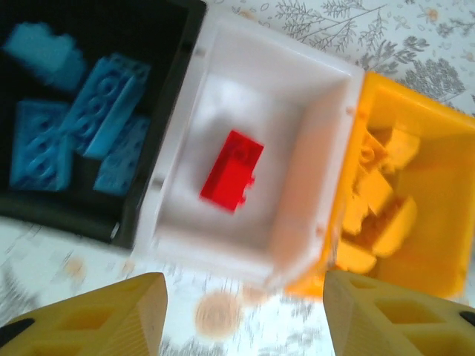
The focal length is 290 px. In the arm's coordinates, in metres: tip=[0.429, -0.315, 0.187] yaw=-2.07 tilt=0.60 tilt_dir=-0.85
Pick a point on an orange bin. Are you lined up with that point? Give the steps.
Orange bin: pixel (445, 223)
Where the gripper would land if lowered straight down: (205, 241)
Gap right in the picture ≈ 0.197 m
Gap up in the picture ≈ 0.009 m
Picture right, in the arm's axes = (cos(yaw), sin(yaw)) = (cos(-2.07), sin(-2.07)) = (-0.479, -0.878)
Picture up, in the arm's axes = (-sin(yaw), cos(yaw)) = (0.878, -0.479)
Move = gap right · picture right + gap up · picture up = 0.197 · (-0.479, -0.878) + 0.009 · (0.878, -0.479) = (-0.086, -0.177) m
New position = tip + move = (0.429, -0.315) + (-0.086, -0.177) = (0.343, -0.492) m
Length of the move = √((-0.086)² + (-0.177)²) = 0.197 m
Lined up (within 0.02 m)? 0.197 ≥ 0.02, so no
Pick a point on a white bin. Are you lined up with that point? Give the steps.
White bin: pixel (312, 186)
Where the gripper would land if lowered straight down: (205, 241)
Gap right in the picture ≈ 0.076 m
Gap up in the picture ≈ 0.040 m
Picture right, in the arm's axes = (cos(yaw), sin(yaw)) = (cos(-2.07), sin(-2.07)) = (-0.479, -0.878)
Picture up, in the arm's axes = (-sin(yaw), cos(yaw)) = (0.878, -0.479)
Move = gap right · picture right + gap up · picture up = 0.076 · (-0.479, -0.878) + 0.040 · (0.878, -0.479) = (-0.001, -0.086) m
New position = tip + move = (0.429, -0.315) + (-0.001, -0.086) = (0.428, -0.401) m
Length of the move = √((-0.001)² + (-0.086)²) = 0.086 m
Lined up (within 0.02 m)? 0.086 ≥ 0.02, so no
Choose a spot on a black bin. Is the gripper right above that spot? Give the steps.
Black bin: pixel (162, 29)
Where the gripper would land if lowered straight down: (205, 241)
Gap right in the picture ≈ -0.033 m
Gap up in the picture ≈ 0.159 m
Picture right, in the arm's axes = (cos(yaw), sin(yaw)) = (cos(-2.07), sin(-2.07)) = (-0.479, -0.878)
Picture up, in the arm's axes = (-sin(yaw), cos(yaw)) = (0.878, -0.479)
Move = gap right · picture right + gap up · picture up = -0.033 · (-0.479, -0.878) + 0.159 · (0.878, -0.479) = (0.155, -0.047) m
New position = tip + move = (0.429, -0.315) + (0.155, -0.047) = (0.584, -0.362) m
Length of the move = √(0.155² + (-0.047)²) = 0.162 m
Lined up (within 0.02 m)? 0.162 ≥ 0.02, so no
